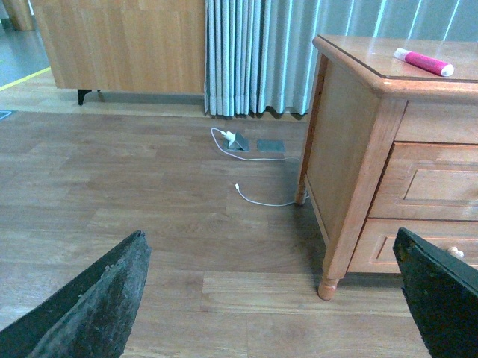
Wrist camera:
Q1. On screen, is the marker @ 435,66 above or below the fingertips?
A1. In the picture, the marker @ 435,66 is above the fingertips.

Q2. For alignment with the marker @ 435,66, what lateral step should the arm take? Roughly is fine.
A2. To line the gripper up with the marker @ 435,66, it needs to move 27 cm right.

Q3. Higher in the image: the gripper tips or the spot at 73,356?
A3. In the image, the gripper tips appear higher than the spot at 73,356.

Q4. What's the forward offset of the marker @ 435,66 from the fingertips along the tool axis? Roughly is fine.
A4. Only counting the approach direction, the marker @ 435,66 is forward of the fingertip plane by 36 cm.

